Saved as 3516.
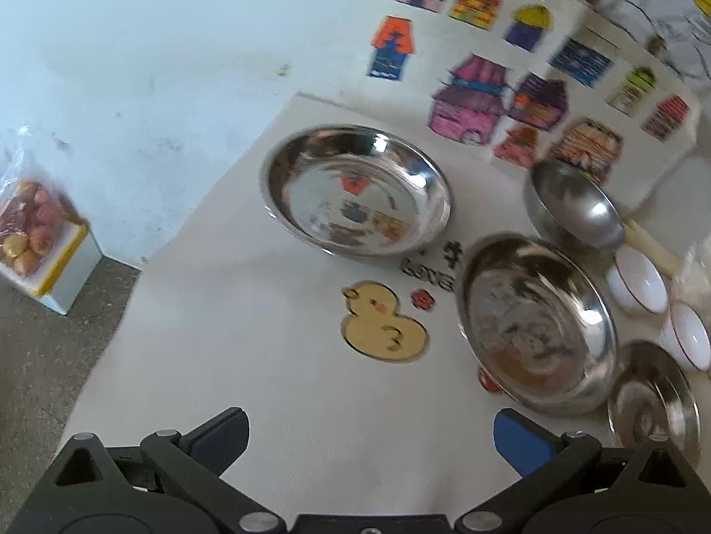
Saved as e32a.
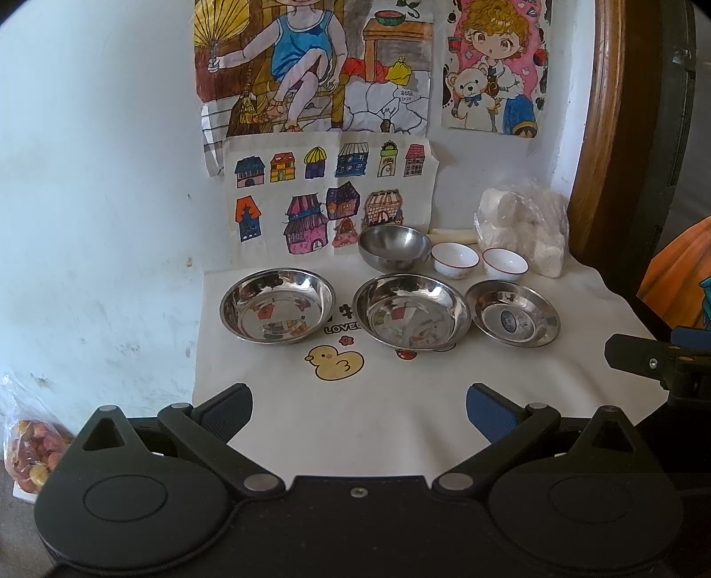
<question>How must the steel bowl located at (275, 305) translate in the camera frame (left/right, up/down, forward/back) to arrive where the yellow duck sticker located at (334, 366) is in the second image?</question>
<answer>Right by 9.4 centimeters, down by 7.4 centimeters, back by 7.6 centimeters</answer>
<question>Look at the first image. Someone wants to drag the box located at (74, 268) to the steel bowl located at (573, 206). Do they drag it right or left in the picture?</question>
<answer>Right</answer>
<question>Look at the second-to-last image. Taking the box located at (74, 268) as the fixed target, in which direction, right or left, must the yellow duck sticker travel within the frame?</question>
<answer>Left</answer>
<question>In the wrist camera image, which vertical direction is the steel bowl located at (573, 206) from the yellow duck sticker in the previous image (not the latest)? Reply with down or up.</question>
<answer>Up</answer>
